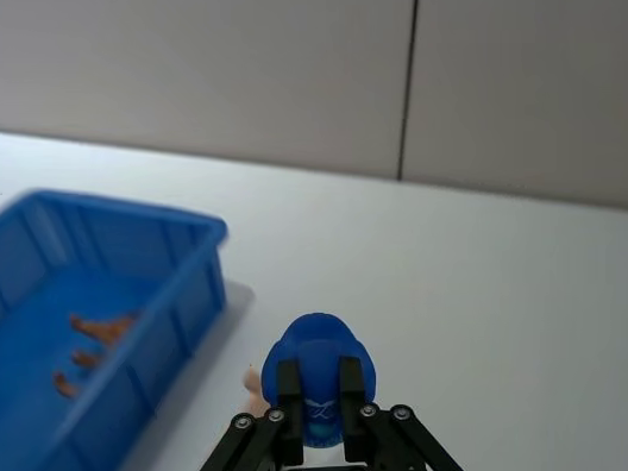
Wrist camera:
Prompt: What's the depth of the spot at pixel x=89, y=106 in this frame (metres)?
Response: 0.56 metres.

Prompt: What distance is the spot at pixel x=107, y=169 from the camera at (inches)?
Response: 21 inches.

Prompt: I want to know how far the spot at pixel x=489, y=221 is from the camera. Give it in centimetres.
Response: 44 centimetres.

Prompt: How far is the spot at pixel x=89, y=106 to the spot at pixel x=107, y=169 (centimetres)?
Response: 9 centimetres.

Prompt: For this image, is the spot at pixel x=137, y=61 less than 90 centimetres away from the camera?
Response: Yes.

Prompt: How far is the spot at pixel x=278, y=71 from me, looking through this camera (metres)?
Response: 0.47 metres.

